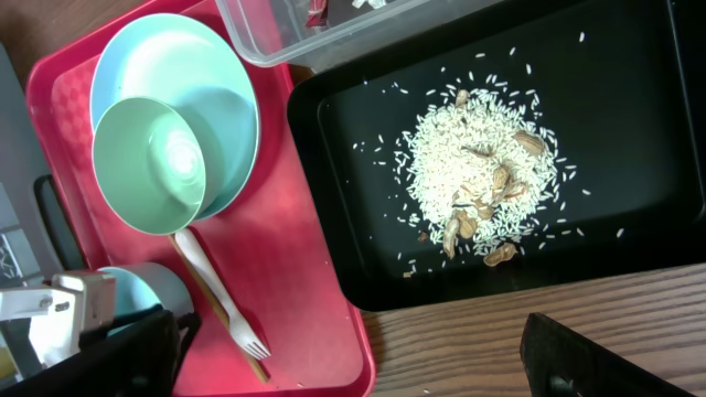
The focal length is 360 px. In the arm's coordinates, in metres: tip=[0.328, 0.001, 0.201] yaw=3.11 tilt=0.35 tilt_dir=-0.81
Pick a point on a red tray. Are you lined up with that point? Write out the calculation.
Red tray: pixel (263, 243)
Where the gripper would land: (415, 195)
Gap right in the picture ≈ -0.143 m
Gap up in the picture ≈ -0.055 m
Picture right, in the arm's axes = (cos(yaw), sin(yaw)) = (cos(3.11), sin(3.11)) = (-1.000, 0.032)
Picture up, in the arm's axes = (-sin(yaw), cos(yaw)) = (-0.032, -1.000)
Move = gap right × picture right + gap up × picture up = -0.143 × (-1.000, 0.032) + (-0.055) × (-0.032, -1.000) = (0.145, 0.050) m
New position = tip + move = (0.328, 0.001) + (0.145, 0.050) = (0.473, 0.051) m
Length of the move = √(0.145² + 0.050²) = 0.153 m
Lined up (within 0.02 m)? 0.153 ≥ 0.02, so no
